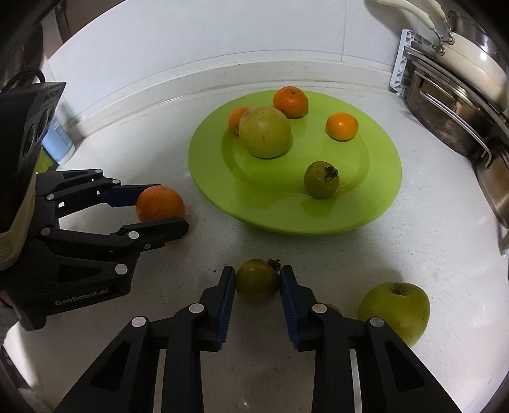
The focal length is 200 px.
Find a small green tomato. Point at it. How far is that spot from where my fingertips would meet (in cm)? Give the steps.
Where the fingertips would meet: pixel (259, 272), depth ≈ 12.9 cm
Small green tomato: pixel (321, 179), depth ≈ 13.8 cm
Ahead = object depth - fingertip depth = 13.8 - 12.9 = 0.9 cm
Right of the fingertips ≈ 4.6 cm
Down from the fingertips ≈ -6.5 cm
Distance = √(ahead² + right² + down²) = √(0.9² + 4.6² + (-6.5)²) = 8.0 cm
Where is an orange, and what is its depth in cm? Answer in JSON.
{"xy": [160, 203], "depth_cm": 13.3}
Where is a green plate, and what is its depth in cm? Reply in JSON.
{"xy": [366, 210], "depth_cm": 13.5}
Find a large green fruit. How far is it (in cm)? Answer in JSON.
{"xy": [265, 132], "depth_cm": 15.3}
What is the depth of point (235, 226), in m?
0.157
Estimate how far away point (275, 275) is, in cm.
11.1
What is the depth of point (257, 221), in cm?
13.6
